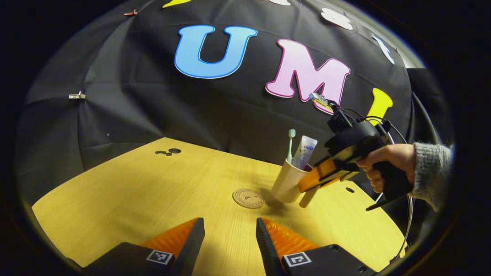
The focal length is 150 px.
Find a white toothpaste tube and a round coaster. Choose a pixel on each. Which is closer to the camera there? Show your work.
White toothpaste tube: pixel (308, 144), depth ≈ 28.7 cm
Round coaster: pixel (248, 198), depth ≈ 38.6 cm
Depths: 28.7 < 38.6
Answer: white toothpaste tube
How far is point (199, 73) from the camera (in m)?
0.484
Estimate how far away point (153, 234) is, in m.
0.198
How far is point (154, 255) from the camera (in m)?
0.063
